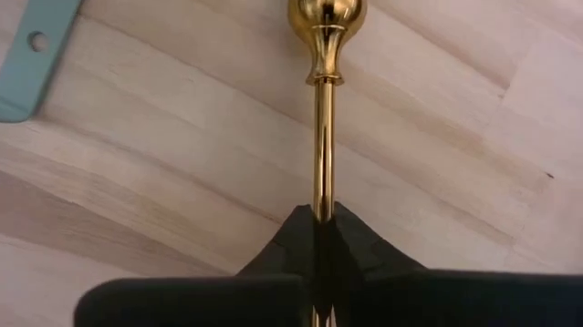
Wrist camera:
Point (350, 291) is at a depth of 70 mm.
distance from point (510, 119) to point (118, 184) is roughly 154 mm
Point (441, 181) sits 118 mm from the camera.
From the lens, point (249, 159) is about 111 mm away.
